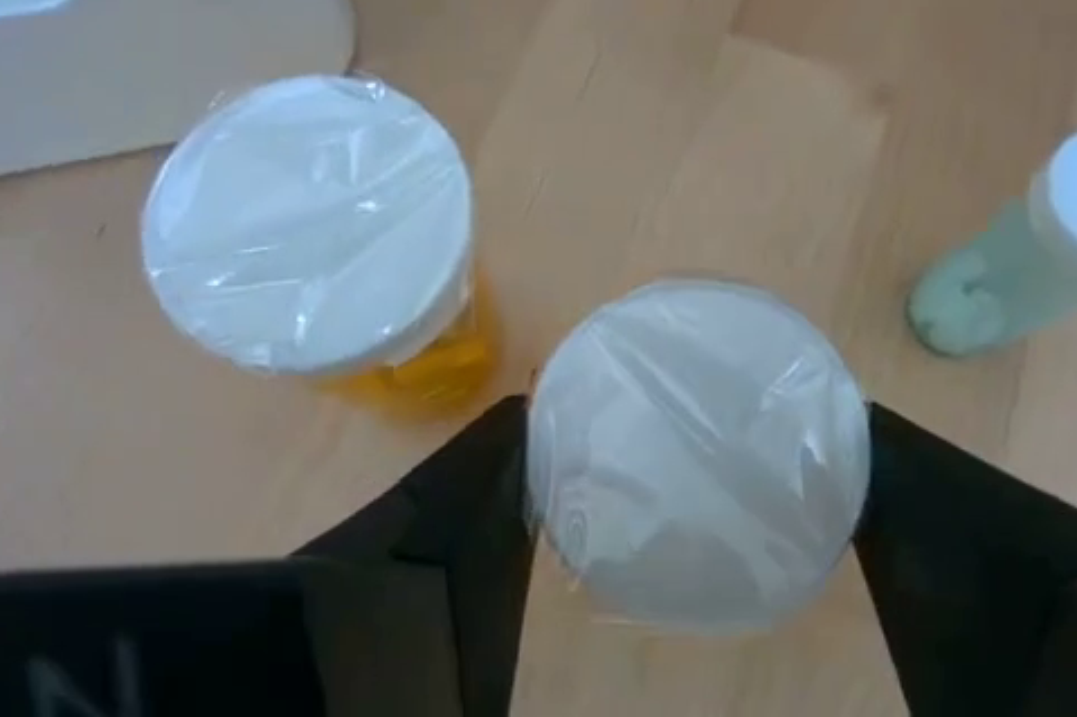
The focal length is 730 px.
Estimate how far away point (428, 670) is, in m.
0.063
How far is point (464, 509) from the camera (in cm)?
7.3
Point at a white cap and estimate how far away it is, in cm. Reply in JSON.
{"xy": [309, 201], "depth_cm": 10.2}
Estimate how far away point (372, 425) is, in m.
0.158
